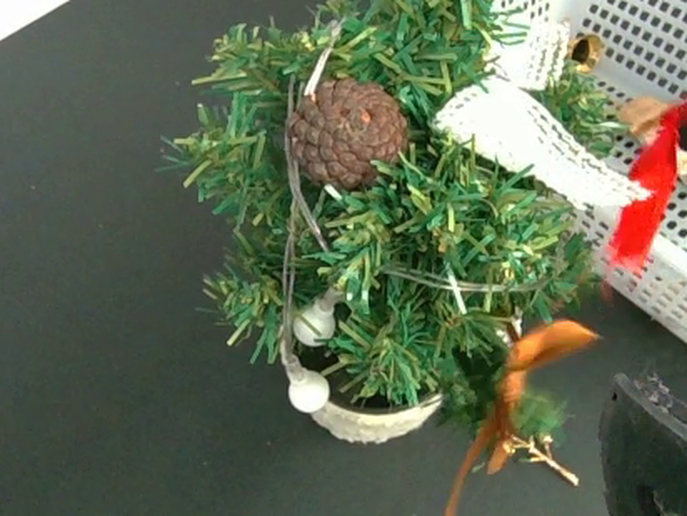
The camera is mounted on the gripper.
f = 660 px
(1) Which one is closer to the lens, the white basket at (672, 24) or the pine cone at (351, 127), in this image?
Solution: The pine cone
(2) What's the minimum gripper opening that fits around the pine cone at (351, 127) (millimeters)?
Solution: Around 36 mm
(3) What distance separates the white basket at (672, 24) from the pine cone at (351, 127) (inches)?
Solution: Around 18.2 in
